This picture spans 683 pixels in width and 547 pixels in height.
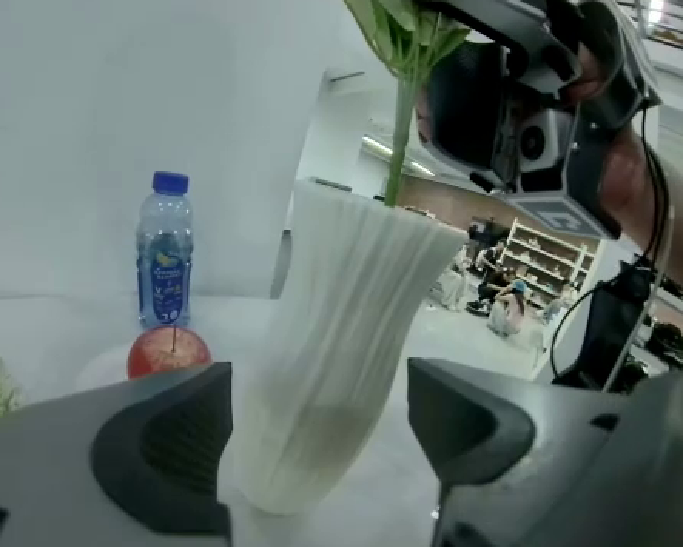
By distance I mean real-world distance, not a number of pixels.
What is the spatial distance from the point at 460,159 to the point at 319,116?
3498mm

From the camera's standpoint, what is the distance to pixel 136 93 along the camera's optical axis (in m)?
0.181

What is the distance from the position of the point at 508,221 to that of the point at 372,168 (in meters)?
3.543

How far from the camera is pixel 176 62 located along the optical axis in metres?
0.192

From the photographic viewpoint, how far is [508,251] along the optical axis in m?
4.680

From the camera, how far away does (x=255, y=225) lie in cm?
40.3

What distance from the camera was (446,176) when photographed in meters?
5.023

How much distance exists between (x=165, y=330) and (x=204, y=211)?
21.8 cm

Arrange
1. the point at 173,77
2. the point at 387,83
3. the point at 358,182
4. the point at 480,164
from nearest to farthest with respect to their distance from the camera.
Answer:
1. the point at 480,164
2. the point at 173,77
3. the point at 387,83
4. the point at 358,182

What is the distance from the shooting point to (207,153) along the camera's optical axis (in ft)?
0.947

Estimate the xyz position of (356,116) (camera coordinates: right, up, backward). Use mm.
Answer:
(292, 2554, -3269)

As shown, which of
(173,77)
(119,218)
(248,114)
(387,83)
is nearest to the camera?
(173,77)

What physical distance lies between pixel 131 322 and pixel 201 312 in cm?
11.1

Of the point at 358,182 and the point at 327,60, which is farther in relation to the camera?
the point at 358,182

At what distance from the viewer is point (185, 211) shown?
0.227 meters

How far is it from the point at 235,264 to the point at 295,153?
23.9 cm

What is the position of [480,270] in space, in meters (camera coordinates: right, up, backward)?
(2.944, 0.018, -4.584)

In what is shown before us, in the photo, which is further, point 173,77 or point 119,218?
point 119,218

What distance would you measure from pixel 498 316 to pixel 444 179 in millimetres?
3643

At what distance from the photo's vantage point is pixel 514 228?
189.10 inches

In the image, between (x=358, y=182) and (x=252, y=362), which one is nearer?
(x=252, y=362)

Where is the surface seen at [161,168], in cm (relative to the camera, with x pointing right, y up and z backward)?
(-25.9, 14.7, -25.5)

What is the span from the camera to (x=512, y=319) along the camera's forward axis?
8.485ft
